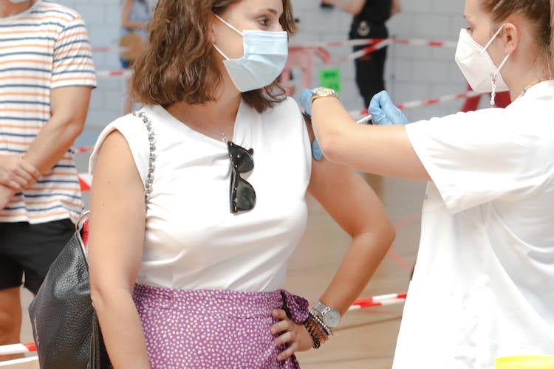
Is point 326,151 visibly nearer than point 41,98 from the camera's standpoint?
Yes

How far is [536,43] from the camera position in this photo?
213 cm

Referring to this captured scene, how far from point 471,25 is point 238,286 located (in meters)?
0.58

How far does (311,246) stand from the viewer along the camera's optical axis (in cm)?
860

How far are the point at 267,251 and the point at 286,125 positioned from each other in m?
0.25

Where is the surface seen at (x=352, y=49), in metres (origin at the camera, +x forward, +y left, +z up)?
(14.25, -0.80, 1.42)

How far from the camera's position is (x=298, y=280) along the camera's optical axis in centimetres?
745

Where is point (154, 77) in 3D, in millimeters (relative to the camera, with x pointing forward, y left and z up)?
(2306, 207, 180)

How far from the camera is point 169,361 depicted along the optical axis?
2254 millimetres

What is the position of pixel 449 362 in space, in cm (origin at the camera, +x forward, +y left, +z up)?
(204, -26, -27)

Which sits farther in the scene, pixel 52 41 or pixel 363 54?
pixel 363 54

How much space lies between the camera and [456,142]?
1998 mm

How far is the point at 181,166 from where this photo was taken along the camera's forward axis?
7.42 ft

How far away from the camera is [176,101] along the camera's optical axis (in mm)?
2307

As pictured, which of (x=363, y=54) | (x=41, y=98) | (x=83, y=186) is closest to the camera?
(x=41, y=98)

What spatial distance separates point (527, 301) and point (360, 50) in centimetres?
1195

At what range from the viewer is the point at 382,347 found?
6124mm

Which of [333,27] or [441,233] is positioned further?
[333,27]

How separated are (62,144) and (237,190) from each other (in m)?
1.88

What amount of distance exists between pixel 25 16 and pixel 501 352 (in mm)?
2536

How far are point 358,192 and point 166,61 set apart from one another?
436 mm

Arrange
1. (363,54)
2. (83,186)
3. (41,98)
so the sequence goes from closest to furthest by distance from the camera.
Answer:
(41,98)
(83,186)
(363,54)

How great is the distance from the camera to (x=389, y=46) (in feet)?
47.5
